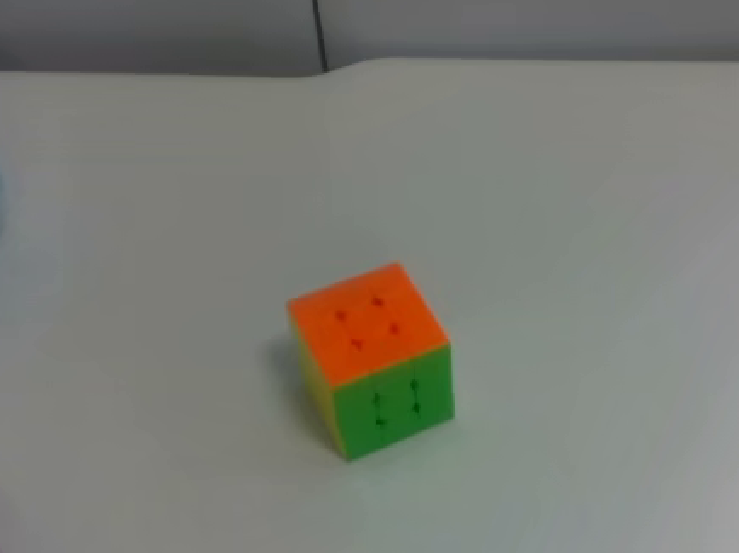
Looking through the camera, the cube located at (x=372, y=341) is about 43.6 cm away.
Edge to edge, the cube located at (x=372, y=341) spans 6.6 cm.
